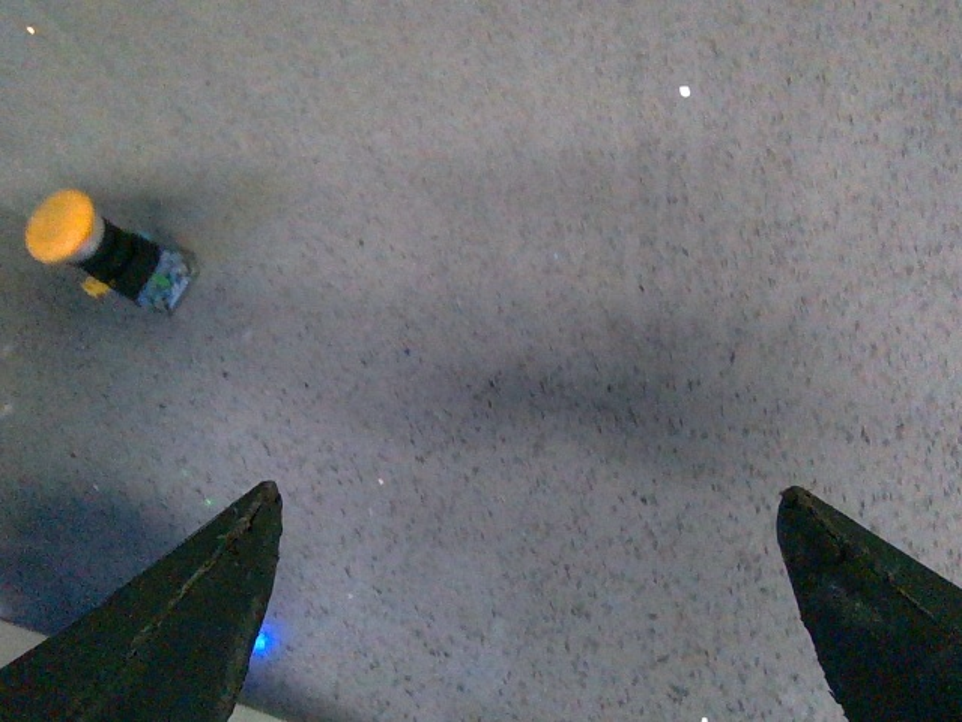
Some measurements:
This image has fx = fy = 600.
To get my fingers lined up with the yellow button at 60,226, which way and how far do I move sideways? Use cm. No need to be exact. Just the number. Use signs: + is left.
21
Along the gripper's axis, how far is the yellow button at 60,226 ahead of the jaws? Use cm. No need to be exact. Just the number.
20
